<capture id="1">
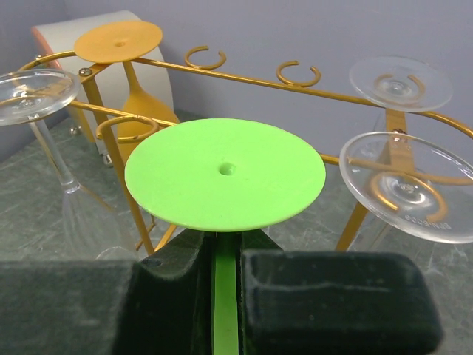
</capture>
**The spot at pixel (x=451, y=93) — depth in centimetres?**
19.3 cm

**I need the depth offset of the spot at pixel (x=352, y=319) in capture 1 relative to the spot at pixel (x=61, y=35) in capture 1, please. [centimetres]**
-43.6 cm

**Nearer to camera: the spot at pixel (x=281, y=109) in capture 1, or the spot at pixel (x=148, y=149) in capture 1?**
The spot at pixel (x=148, y=149) in capture 1

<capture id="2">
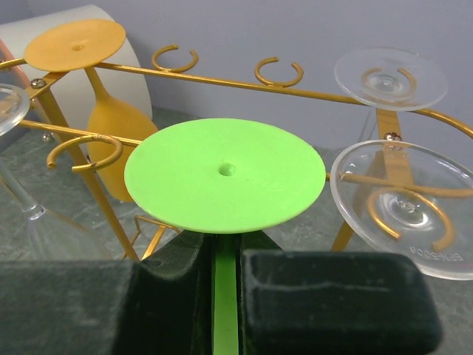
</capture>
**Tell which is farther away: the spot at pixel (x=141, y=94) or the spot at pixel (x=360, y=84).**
The spot at pixel (x=141, y=94)

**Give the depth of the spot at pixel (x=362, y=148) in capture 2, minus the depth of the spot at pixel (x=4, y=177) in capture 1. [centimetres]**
-45.3 cm

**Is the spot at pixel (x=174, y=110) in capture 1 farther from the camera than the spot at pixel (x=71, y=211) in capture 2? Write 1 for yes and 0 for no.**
1

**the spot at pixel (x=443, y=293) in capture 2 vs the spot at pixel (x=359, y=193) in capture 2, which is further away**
The spot at pixel (x=443, y=293) in capture 2

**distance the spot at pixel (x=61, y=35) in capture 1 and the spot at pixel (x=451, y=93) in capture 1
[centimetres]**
53.9 cm

